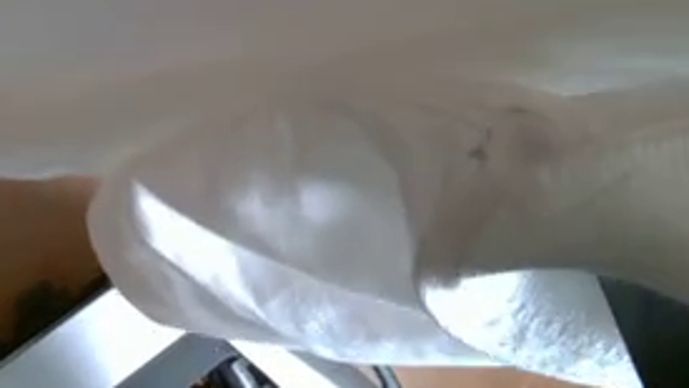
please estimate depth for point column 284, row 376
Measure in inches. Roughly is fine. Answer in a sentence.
The range from the camera to point column 284, row 376 is 37 inches.

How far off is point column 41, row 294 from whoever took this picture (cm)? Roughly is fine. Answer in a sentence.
Seen from the camera, point column 41, row 294 lies at a depth of 104 centimeters.

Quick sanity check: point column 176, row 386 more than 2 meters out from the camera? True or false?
False

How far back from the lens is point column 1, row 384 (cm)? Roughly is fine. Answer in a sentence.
Point column 1, row 384 appears at a camera distance of 80 centimeters.

